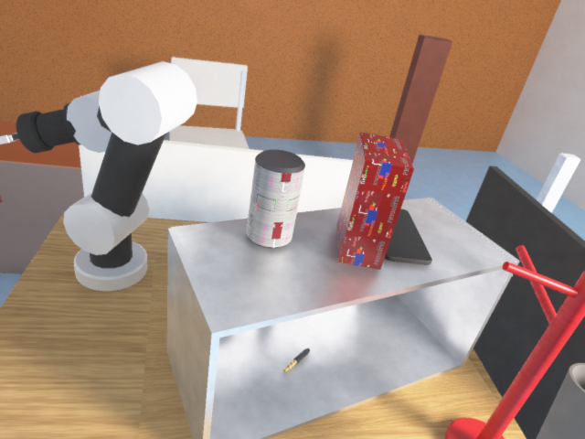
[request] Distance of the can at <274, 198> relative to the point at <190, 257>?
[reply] Roughly 131 mm.
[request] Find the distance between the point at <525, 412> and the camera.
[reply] Roughly 901 mm.
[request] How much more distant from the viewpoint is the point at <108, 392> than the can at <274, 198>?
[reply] Roughly 92 mm.
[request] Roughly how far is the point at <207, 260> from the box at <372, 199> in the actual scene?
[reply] Roughly 222 mm.
